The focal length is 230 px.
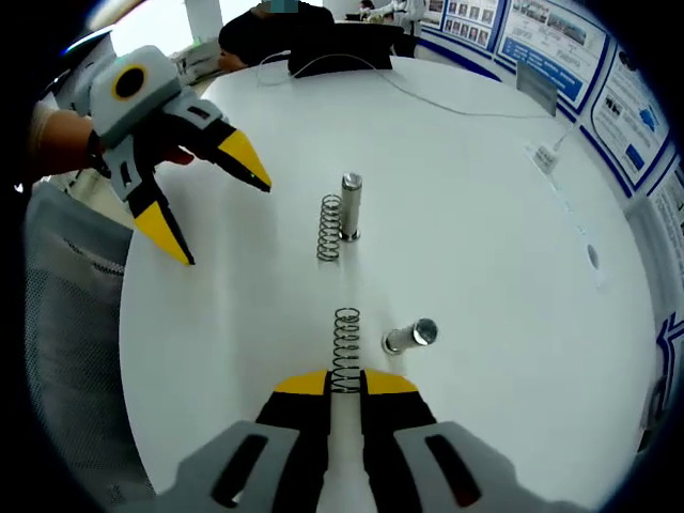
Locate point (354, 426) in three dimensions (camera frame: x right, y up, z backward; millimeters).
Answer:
(5, -103, -116)

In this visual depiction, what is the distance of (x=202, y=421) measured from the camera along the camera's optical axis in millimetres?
108

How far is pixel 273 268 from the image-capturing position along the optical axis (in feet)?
0.518

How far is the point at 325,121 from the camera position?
24.0cm

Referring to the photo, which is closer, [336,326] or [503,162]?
[336,326]

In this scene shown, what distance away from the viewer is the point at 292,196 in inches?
7.34

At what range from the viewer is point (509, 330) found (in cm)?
14.2

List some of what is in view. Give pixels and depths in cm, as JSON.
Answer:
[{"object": "held spring", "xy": [344, 354], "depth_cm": 13.6}]

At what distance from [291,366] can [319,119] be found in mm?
273

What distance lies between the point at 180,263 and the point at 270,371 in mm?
122

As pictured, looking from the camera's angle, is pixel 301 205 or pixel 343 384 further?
pixel 301 205

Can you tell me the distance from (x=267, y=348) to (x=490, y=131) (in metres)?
0.413

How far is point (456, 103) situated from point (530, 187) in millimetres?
216

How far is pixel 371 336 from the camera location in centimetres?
14.1

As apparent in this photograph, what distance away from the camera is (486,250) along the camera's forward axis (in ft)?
0.559

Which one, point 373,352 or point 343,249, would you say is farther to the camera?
point 343,249

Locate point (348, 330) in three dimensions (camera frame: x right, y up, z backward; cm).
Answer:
(0.2, -4.3, -14.2)

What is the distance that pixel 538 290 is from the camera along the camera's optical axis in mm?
156
